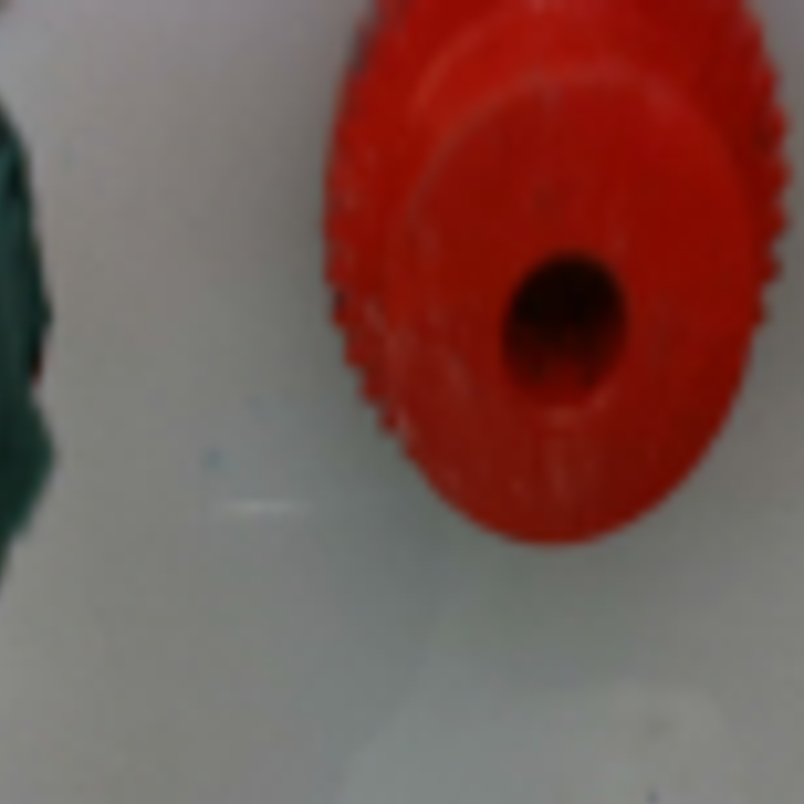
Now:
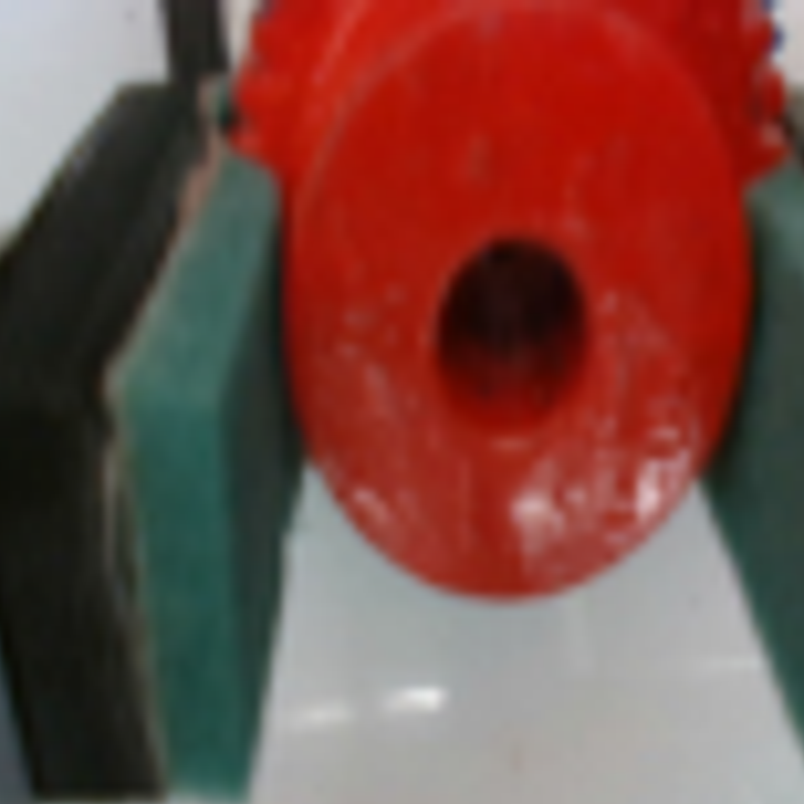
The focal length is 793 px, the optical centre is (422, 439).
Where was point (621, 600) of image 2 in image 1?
[443, 776]
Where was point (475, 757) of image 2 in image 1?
out of view
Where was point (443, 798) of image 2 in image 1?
out of view
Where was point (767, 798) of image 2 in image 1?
out of view
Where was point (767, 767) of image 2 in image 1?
out of view
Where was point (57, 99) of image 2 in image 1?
out of view
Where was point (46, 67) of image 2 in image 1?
out of view
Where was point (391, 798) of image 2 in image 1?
out of view
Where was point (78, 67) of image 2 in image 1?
out of view
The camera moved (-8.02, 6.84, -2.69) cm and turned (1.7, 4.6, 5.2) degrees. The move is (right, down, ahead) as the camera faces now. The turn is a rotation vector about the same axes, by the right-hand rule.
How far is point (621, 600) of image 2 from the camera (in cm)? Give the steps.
In image 1: (443, 776)
Lens distortion: too large to triangulate
Depth by eye ≈ 29.9 cm
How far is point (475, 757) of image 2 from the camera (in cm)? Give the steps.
In image 1: out of view, so can't triangulate
Depth by eye ≈ 32.7 cm
